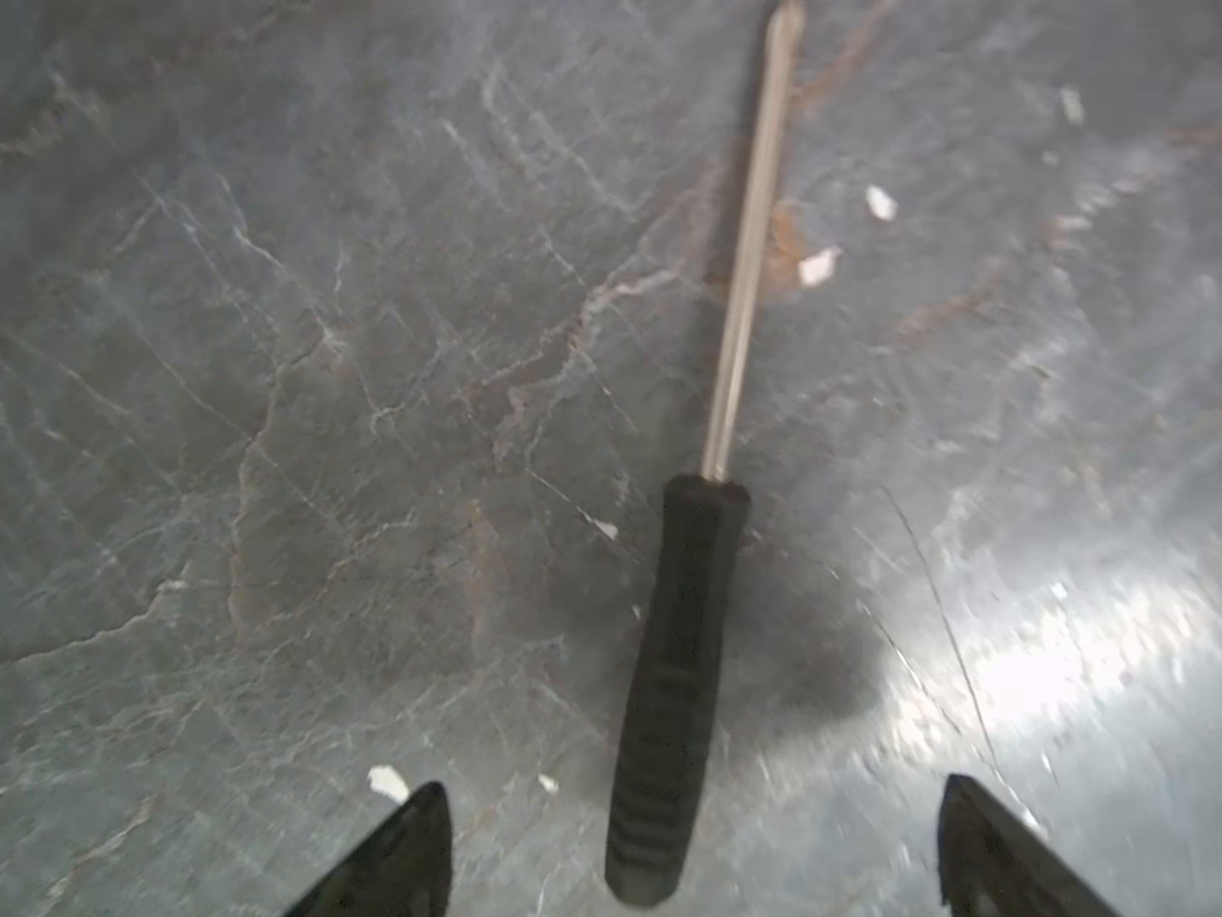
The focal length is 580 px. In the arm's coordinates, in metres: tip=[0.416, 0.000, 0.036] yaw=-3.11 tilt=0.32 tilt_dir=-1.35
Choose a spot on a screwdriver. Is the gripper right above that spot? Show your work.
Screwdriver: at (660, 747)
Where the gripper would land: (695, 785)
Error right in the picture ≈ -0.007 m
Error up in the picture ≈ 0.007 m
Picture right, in the arm's axes = (cos(yaw), sin(yaw)) = (cos(-3.11), sin(-3.11)) = (-1.000, -0.032)
Picture up, in the arm's axes = (-sin(yaw), cos(yaw)) = (0.032, -1.000)
Move = error right × picture right + error up × picture up = -0.007 × (-1.000, -0.032) + 0.007 × (0.032, -1.000) = (0.007, -0.007) m
New position = tip + move = (0.416, 0.000) + (0.007, -0.007) = (0.423, -0.007) m
Distance to move = √(0.007² + (-0.007)²) = 0.010 m
Lined up (within 0.02 m)? 0.010 < 0.02, so yes
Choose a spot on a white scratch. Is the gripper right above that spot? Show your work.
White scratch: at (386, 783)
Where the gripper would land: (695, 785)
Error right in the picture ≈ -0.065 m
Error up in the picture ≈ -0.010 m
Picture right, in the arm's axes = (cos(yaw), sin(yaw)) = (cos(-3.11), sin(-3.11)) = (-1.000, -0.032)
Picture up, in the arm's axes = (-sin(yaw), cos(yaw)) = (0.032, -1.000)
Move = error right × picture right + error up × picture up = -0.065 × (-1.000, -0.032) + (-0.010) × (0.032, -1.000) = (0.065, 0.012) m
New position = tip + move = (0.416, 0.000) + (0.065, 0.012) = (0.481, 0.012) m
Distance to move = √(0.065² + 0.012²) = 0.066 m
Lined up (within 0.02 m)? 0.066 ≥ 0.02, so no
